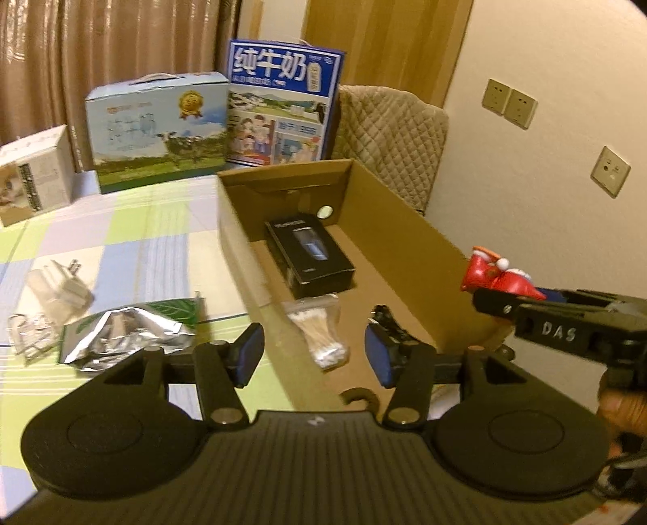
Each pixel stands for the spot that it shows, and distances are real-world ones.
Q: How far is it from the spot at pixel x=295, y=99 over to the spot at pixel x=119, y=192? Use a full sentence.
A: distance from the spot at pixel x=295, y=99 to the spot at pixel x=119, y=192 is roughly 39 centimeters
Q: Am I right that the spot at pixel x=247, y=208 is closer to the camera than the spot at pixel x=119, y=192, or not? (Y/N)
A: Y
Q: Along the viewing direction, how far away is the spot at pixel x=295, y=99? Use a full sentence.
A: The distance from the camera to the spot at pixel x=295, y=99 is 53 centimeters.
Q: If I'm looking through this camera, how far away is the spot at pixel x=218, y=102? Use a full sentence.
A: The spot at pixel x=218, y=102 has a depth from the camera of 49 centimeters.
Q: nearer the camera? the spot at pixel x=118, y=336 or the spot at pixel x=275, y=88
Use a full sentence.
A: Weighing the spot at pixel x=118, y=336 against the spot at pixel x=275, y=88 for camera distance, the nearer is the spot at pixel x=118, y=336.
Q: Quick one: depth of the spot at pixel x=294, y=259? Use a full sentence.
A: The range from the camera to the spot at pixel x=294, y=259 is 39 centimeters.
